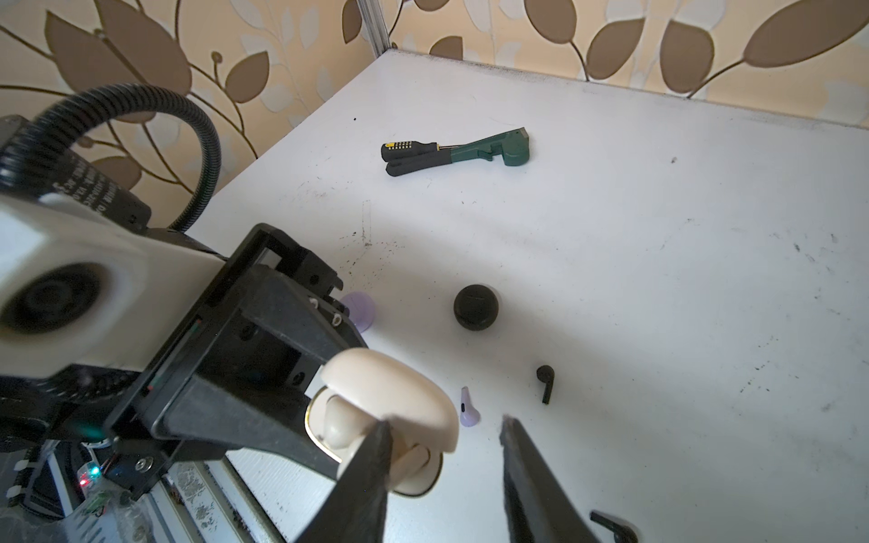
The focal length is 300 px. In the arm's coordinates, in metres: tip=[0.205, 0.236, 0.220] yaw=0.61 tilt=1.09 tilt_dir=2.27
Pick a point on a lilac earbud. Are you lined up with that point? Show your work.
Lilac earbud: pixel (469, 409)
Spot straight below the gripper: (444, 439)
Gap right in the image ≈ -0.007 m, ignoring height (the point only appears right of the landing spot because of the viewpoint)
Gap up in the image ≈ 0.045 m
Image right, in the arm's axes = (cos(yaw), sin(yaw)) = (cos(0.61), sin(0.61)) = (0.820, 0.573)
Image up, in the arm's axes = (-sin(yaw), cos(yaw)) = (-0.573, 0.820)
Move = gap right × image right + gap up × image up = -0.007 × (0.820, 0.573) + 0.045 × (-0.573, 0.820) = (-0.032, 0.033) m
Goal = tip + move = (0.205, 0.236) + (-0.032, 0.033) = (0.173, 0.269) m
Distance to move = √((-0.032)² + 0.033²) = 0.046 m
Lined up (within 0.02 m)? 0.046 ≥ 0.02, so no
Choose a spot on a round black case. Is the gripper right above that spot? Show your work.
Round black case: pixel (476, 306)
Spot straight below the gripper: (444, 439)
Gap right in the image ≈ 0.006 m
Gap up in the image ≈ 0.140 m
Image right, in the arm's axes = (cos(yaw), sin(yaw)) = (cos(0.61), sin(0.61)) = (0.820, 0.573)
Image up, in the arm's axes = (-sin(yaw), cos(yaw)) = (-0.573, 0.820)
Move = gap right × image right + gap up × image up = 0.006 × (0.820, 0.573) + 0.140 × (-0.573, 0.820) = (-0.075, 0.118) m
Goal = tip + move = (0.205, 0.236) + (-0.075, 0.118) = (0.130, 0.354) m
Distance to move = √((-0.075)² + 0.118²) = 0.140 m
Lined up (within 0.02 m)? 0.140 ≥ 0.02, so no
